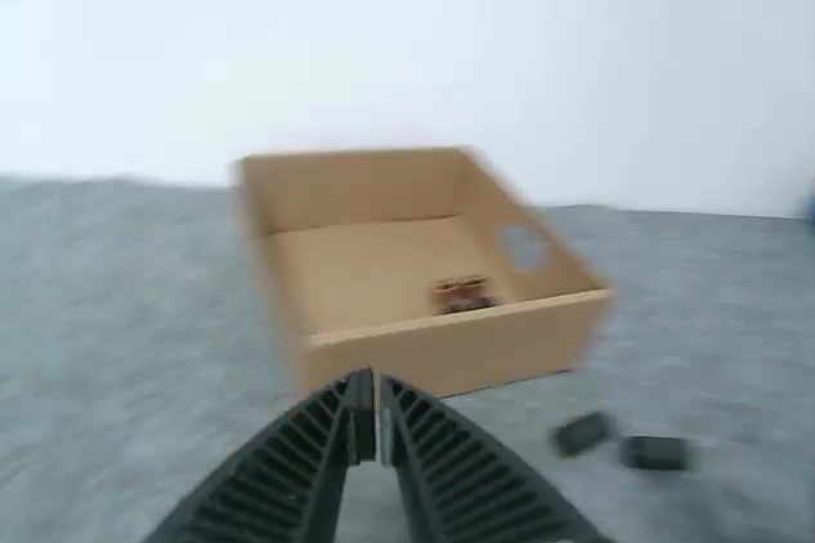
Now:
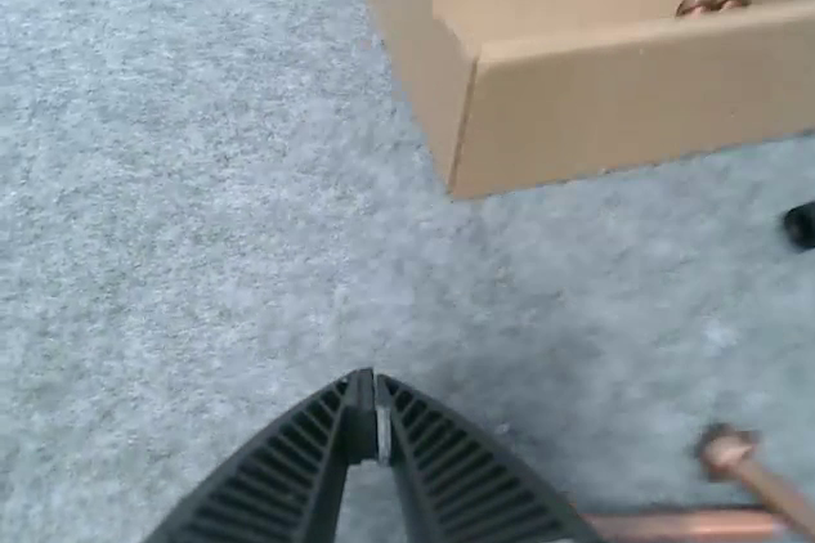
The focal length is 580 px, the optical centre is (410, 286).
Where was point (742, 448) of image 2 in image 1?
out of view
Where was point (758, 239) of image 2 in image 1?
[539, 451]
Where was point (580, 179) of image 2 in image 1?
hidden
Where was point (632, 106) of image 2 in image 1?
[434, 366]
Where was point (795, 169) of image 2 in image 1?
[561, 396]
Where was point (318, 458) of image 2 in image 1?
on the gripper
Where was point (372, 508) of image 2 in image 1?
out of view
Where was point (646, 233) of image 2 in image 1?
hidden
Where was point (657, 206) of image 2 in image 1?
hidden
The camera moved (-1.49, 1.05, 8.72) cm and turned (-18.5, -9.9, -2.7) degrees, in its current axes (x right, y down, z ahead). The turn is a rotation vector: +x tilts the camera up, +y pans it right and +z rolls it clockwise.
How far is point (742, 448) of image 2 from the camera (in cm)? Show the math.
Same point in image 1: out of view, so can't triangulate
Depth by eye ≈ 17.7 cm
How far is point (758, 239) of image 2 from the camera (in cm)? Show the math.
Same point in image 1: (539, 451)
Lens distortion: small
Without the rotation = (539, 451) rotated by (18.5, 9.9, 2.7) degrees = (639, 271)
Disparity in x = 639 - 758 = -119 px
Pixels from centre = 639 - 410 = 229 px
Depth = (focal length · move right - pixels from centre · move ahead) / disparity = (580 · (-1.49) - 229 · 8.72) / (-119) = (-864.2 - 1996.88) / (-119) = -2861.08 / (-119) = 24.0 cm
